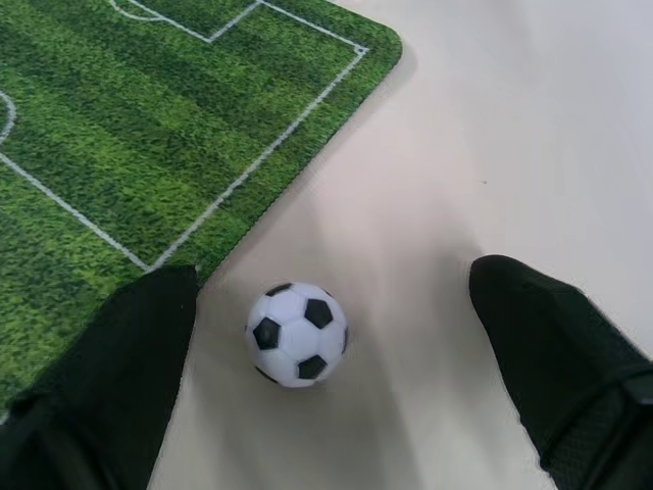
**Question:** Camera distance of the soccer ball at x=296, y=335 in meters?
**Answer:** 0.085 m

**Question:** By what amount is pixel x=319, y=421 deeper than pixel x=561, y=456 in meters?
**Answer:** 0.027 m

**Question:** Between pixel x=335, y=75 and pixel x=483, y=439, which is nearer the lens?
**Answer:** pixel x=483, y=439

